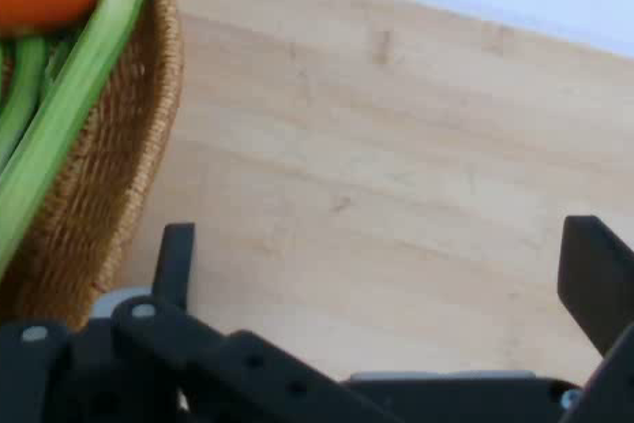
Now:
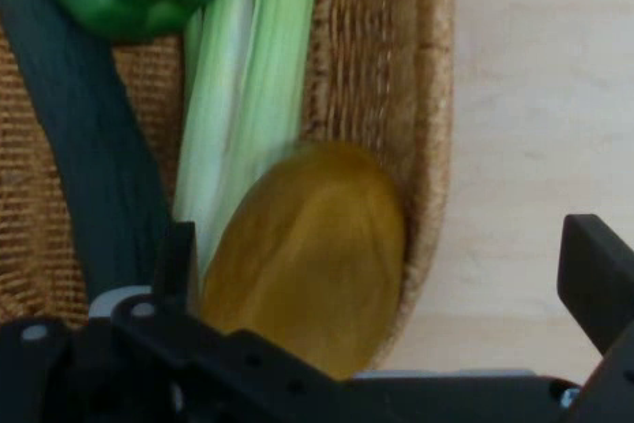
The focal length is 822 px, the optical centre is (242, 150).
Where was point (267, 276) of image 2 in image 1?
out of view
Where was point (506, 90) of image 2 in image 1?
hidden
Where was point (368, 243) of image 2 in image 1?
out of view
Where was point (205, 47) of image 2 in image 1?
out of view
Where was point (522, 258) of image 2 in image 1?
out of view
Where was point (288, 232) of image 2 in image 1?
out of view
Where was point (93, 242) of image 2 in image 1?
out of view
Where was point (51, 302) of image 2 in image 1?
out of view
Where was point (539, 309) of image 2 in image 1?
out of view
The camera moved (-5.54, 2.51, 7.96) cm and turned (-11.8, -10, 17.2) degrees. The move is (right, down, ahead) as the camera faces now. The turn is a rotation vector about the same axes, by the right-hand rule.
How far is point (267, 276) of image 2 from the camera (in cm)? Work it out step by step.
Match in image 1: out of view, so can't triangulate
Estimated depth ≈ 24.1 cm
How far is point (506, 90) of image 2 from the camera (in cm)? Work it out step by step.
Match in image 1: hidden, so can't triangulate
Estimated depth ≈ 33.2 cm
